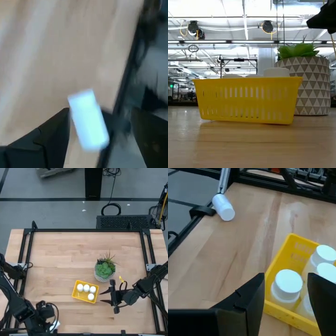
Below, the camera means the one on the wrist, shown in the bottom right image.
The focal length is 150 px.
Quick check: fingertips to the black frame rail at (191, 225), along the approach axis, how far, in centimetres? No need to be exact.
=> It's 25 centimetres.
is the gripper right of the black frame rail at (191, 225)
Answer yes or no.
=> yes
